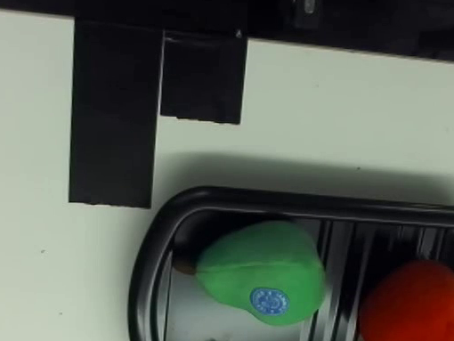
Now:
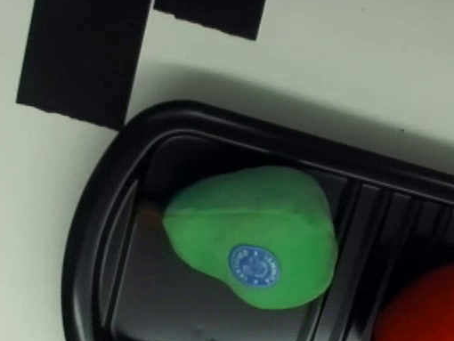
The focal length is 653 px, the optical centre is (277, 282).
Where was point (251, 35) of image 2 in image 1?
[236, 120]
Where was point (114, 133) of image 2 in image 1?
[148, 214]
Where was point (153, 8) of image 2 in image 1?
[160, 114]
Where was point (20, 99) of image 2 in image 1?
[71, 199]
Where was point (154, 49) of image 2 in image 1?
[165, 144]
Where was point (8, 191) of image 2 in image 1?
[73, 266]
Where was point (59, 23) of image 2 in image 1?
[91, 139]
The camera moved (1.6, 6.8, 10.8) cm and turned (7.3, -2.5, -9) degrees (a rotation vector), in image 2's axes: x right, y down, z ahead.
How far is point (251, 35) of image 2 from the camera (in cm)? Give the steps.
Same point in image 1: (236, 120)
Lens distortion: small
With the camera's turn undone = (236, 120) rotated by (-7.3, 2.5, 9) degrees = (284, 204)
Shift in y = 204 − 35 = 169 px
Pixels from centre = 204 − 282 = -78 px
Depth = (focal length × move down − pixels from centre × move ahead) ÷ shift = (653 × 6.8 − (-78) × 10.8) ÷ 169 = (4440.4 − (-842.4)) ÷ 169 = 5282.8 ÷ 169 = 31.3 cm
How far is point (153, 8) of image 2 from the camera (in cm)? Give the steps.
Same point in image 1: (160, 114)
Lens distortion: small
With the camera's turn undone = (160, 114) rotated by (-7.3, 2.5, 9) degrees = (212, 187)
Shift in y = 187 − 8 = 179 px
Pixels from centre = 187 − 282 = -95 px
Depth = (focal length × move down − pixels from centre × move ahead) ÷ shift = (653 × 6.8 − (-95) × 10.8) ÷ 179 = (4440.4 − (-1026)) ÷ 179 = 5466.4 ÷ 179 = 30.5 cm
